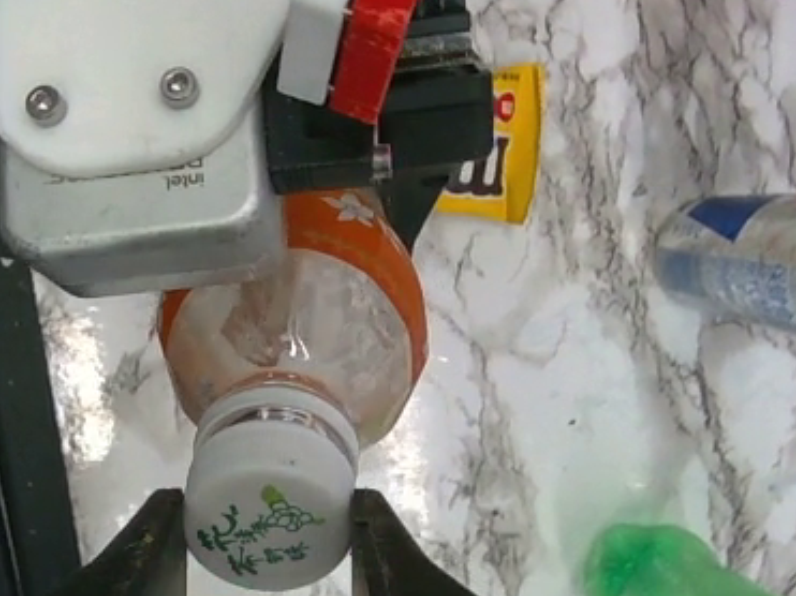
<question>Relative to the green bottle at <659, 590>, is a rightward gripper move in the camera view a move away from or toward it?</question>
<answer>toward</answer>
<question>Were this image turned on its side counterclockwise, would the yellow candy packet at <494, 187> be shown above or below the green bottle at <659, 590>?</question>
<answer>below</answer>
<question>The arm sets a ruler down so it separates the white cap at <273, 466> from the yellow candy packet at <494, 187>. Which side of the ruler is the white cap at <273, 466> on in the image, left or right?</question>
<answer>left</answer>
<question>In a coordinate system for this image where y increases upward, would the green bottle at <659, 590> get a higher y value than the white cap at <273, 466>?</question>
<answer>no</answer>
